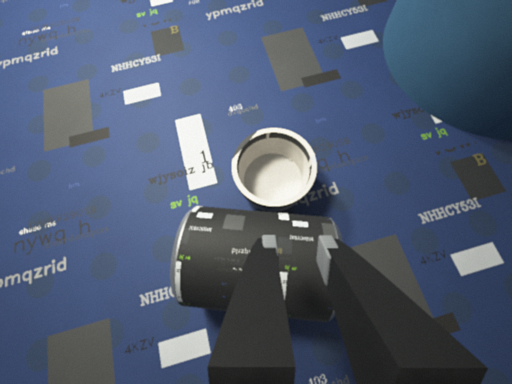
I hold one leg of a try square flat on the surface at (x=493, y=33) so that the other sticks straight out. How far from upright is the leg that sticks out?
Roughly 89 deg
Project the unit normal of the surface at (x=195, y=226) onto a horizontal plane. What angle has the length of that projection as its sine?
Roughly 26 deg
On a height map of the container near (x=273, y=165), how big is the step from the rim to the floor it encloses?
Roughly 3.4 centimetres
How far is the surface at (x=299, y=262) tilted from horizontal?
Roughly 1 deg
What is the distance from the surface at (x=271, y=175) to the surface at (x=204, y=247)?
Roughly 11.1 centimetres
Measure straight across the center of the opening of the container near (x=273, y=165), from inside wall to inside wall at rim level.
Roughly 6.3 centimetres
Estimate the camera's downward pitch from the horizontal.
Roughly 72 deg
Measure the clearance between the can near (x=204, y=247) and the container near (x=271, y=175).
Roughly 0.6 centimetres
